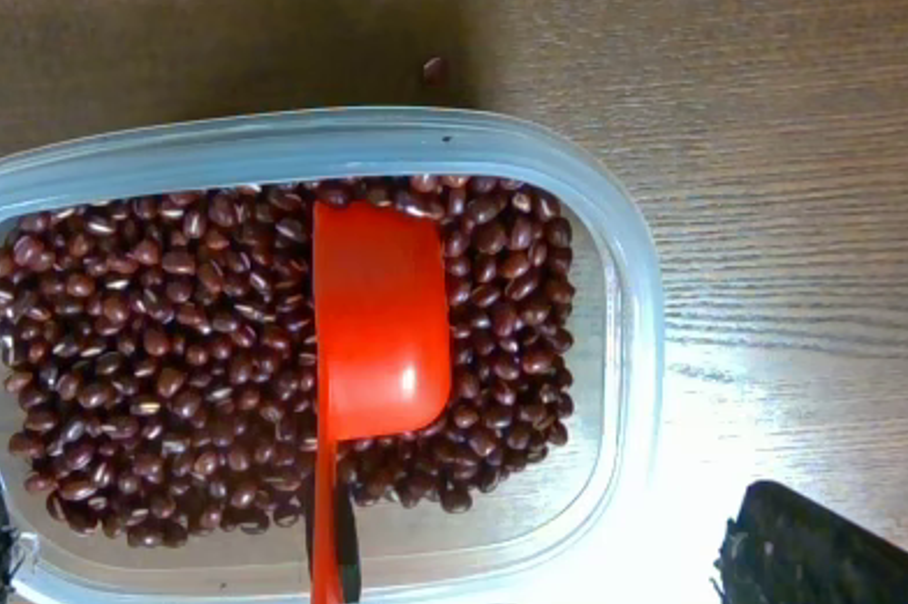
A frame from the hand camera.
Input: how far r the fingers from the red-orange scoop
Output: 75 mm
